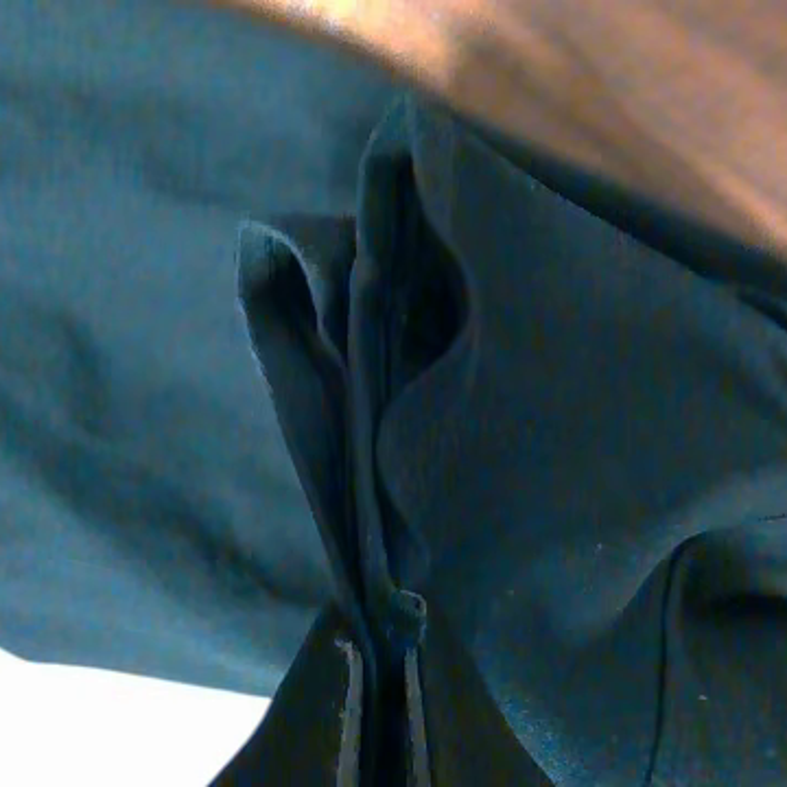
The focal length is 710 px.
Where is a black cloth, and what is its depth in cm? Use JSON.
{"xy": [573, 451], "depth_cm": 20.4}
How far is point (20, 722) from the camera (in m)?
0.240
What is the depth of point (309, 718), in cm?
6.4
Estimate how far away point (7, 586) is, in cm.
21.8
